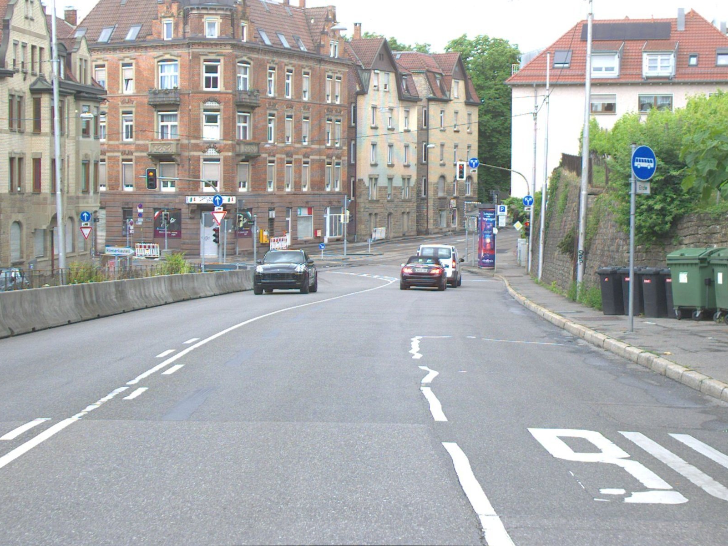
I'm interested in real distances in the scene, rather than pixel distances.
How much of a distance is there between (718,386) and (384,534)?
10.5 m

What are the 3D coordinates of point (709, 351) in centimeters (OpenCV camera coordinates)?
(484, 109, 2191)

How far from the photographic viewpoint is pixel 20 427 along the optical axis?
42.5ft

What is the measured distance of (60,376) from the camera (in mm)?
18379

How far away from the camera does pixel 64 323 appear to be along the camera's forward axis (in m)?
31.2

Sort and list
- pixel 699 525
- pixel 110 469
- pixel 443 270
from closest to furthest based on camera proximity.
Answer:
pixel 699 525 < pixel 110 469 < pixel 443 270

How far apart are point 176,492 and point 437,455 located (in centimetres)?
246

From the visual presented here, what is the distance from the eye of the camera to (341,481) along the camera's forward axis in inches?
394

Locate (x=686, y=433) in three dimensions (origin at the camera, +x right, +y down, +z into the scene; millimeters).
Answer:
(2757, 1364, 13351)

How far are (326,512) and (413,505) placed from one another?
627mm

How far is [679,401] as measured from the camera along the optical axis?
54.0ft

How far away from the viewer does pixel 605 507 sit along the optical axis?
9214 mm

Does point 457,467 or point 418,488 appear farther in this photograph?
point 457,467

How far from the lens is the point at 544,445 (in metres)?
12.0

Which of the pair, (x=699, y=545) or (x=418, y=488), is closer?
(x=699, y=545)

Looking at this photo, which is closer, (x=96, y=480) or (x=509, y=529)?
(x=509, y=529)

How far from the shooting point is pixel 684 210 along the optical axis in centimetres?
3378

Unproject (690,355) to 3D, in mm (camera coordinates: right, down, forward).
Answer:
(4438, 1119, 21301)

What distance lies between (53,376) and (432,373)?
176 inches

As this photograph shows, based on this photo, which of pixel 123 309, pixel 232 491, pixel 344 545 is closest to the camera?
pixel 344 545

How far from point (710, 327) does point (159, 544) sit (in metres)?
21.3

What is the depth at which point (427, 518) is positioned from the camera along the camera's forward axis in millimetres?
8747

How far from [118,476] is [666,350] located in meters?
13.3
